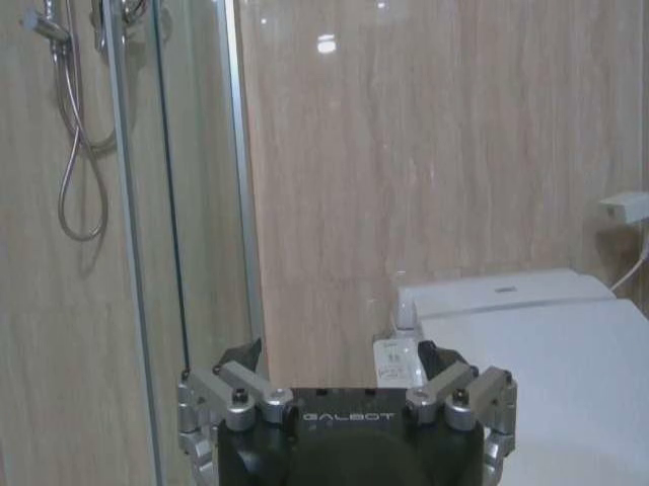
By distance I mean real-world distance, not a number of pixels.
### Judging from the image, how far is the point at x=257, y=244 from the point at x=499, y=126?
71.0 centimetres

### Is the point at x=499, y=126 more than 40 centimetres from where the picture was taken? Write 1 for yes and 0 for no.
1

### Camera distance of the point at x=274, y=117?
92.8 centimetres

